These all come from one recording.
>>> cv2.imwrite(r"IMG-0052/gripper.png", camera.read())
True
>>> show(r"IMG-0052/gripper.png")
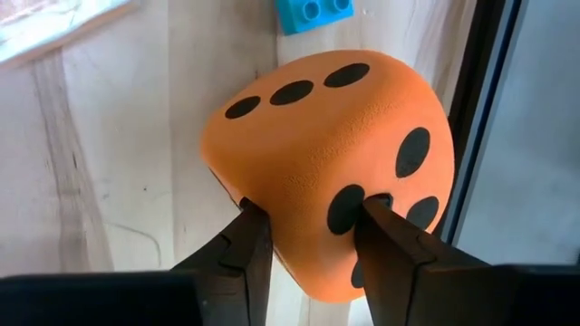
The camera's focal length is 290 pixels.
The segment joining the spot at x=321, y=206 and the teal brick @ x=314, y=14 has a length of 93 millimeters.
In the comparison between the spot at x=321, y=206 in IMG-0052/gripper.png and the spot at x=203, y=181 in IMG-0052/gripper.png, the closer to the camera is the spot at x=321, y=206 in IMG-0052/gripper.png.
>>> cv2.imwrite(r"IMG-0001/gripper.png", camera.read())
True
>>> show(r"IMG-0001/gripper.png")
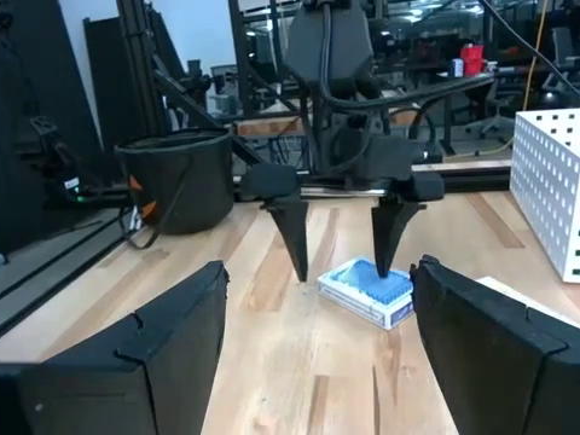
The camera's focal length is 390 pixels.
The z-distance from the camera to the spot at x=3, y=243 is 2602 millimeters.
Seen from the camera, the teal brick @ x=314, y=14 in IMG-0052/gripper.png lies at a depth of 134 millimeters.
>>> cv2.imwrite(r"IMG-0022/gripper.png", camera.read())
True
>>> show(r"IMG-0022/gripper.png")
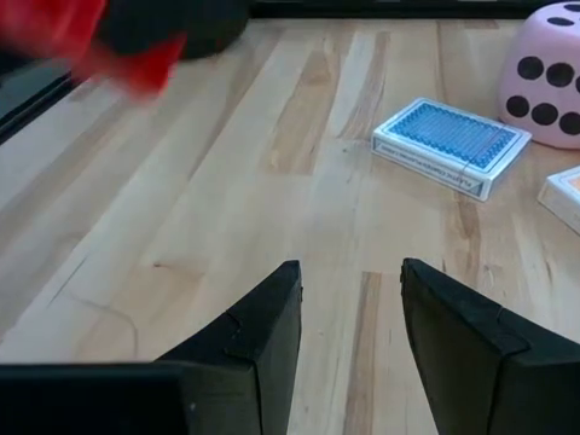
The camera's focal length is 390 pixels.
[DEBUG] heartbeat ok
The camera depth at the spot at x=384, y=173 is 274 millimeters.
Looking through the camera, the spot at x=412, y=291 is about 93 millimeters away.
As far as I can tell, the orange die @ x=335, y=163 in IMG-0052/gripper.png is 87 millimeters from the camera.
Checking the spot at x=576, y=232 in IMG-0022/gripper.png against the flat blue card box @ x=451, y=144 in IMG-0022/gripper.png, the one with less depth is the spot at x=576, y=232 in IMG-0022/gripper.png.
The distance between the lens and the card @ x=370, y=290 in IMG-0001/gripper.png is 368 millimeters.
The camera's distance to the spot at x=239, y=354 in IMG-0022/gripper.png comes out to 61 millimeters.
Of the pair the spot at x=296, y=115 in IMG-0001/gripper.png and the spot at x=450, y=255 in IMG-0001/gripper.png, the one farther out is the spot at x=296, y=115 in IMG-0001/gripper.png.
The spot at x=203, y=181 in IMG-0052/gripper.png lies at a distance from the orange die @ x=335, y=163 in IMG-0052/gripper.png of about 98 millimeters.
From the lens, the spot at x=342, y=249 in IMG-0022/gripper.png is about 229 millimeters away.
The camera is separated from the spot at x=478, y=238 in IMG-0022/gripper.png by 223 millimeters.
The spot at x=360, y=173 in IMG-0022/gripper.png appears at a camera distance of 276 millimeters.
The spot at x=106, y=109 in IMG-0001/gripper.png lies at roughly 3535 millimeters from the camera.
